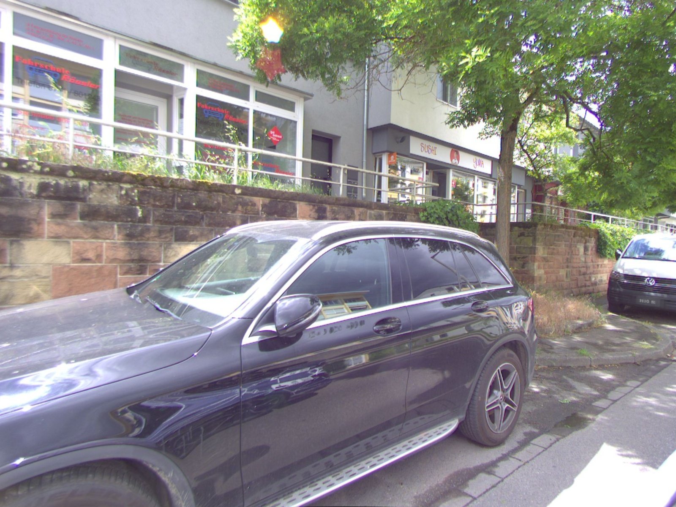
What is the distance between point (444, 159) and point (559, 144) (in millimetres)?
3326

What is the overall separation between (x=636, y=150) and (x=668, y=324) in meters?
4.62

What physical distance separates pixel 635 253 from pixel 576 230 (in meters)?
1.37

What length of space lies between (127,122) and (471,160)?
12.6m

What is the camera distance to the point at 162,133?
425cm

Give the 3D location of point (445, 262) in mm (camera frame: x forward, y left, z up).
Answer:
(3139, -809, -65)

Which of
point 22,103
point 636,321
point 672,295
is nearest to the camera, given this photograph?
point 22,103

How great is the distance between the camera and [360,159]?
1167 cm

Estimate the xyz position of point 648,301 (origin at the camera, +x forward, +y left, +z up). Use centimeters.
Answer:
(906, -680, -100)

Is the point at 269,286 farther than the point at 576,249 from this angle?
No

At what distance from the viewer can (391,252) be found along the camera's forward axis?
8.69 ft

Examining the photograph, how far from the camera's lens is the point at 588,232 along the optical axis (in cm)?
1110

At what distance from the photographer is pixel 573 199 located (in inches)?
430

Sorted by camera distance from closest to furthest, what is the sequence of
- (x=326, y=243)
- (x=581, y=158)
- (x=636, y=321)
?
(x=326, y=243), (x=636, y=321), (x=581, y=158)

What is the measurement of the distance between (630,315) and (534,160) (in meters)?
4.48

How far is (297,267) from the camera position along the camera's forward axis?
2.14 m

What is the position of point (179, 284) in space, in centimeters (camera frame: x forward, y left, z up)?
(310, 116, -22)

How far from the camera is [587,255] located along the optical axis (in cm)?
1119

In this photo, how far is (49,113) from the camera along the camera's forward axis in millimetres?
3656

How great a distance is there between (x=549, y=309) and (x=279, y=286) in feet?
16.2

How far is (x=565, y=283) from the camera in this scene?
10301 mm

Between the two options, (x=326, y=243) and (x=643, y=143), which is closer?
(x=326, y=243)

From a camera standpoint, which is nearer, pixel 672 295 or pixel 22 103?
pixel 22 103
